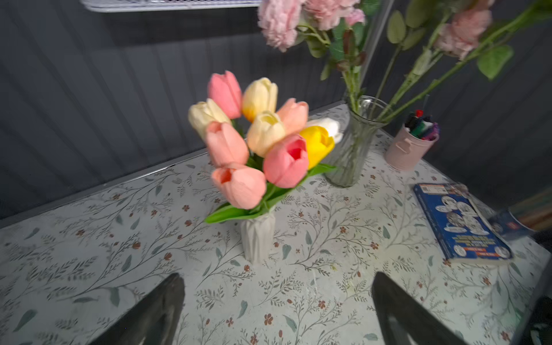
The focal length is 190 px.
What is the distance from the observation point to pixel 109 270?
14.77 inches

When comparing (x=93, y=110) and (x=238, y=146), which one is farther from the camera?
(x=93, y=110)

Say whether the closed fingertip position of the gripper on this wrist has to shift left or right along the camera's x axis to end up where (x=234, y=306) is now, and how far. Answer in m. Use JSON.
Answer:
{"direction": "left", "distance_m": 0.077}

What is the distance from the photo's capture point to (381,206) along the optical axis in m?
0.516

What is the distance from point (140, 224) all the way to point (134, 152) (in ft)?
0.612

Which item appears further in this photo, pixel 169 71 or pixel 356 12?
pixel 169 71

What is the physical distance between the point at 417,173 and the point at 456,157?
5.82 inches

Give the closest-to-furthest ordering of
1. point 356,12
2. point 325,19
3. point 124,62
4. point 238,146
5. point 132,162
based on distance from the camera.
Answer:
point 238,146 < point 325,19 < point 356,12 < point 124,62 < point 132,162

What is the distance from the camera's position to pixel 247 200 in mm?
151

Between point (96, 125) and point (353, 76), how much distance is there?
1.790ft

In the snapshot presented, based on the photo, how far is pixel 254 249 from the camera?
0.335 m

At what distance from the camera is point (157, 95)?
0.453 metres

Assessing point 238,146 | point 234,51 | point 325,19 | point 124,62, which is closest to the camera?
point 238,146

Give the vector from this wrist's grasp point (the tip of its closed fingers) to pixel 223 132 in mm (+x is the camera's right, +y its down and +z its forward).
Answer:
(-43, -80, 61)

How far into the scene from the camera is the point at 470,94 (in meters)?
0.541

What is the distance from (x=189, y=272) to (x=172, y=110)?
1.192 feet

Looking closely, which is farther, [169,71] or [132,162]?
[132,162]

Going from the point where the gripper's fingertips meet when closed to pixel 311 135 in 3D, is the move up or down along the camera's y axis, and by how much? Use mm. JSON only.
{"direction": "up", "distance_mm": 81}

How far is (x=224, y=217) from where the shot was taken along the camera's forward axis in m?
0.199

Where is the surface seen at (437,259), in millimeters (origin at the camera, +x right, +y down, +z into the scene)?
(367, 186, 438)

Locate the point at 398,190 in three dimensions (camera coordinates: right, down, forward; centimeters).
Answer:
(35.1, 5.0, 55.3)

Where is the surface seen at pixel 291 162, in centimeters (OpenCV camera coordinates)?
(1.2, -0.7, 14.5)

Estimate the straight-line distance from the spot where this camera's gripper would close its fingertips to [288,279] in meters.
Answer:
0.331

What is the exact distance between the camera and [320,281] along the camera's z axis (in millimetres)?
392

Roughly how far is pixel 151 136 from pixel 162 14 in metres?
0.260

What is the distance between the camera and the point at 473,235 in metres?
0.450

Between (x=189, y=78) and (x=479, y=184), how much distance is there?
880 mm
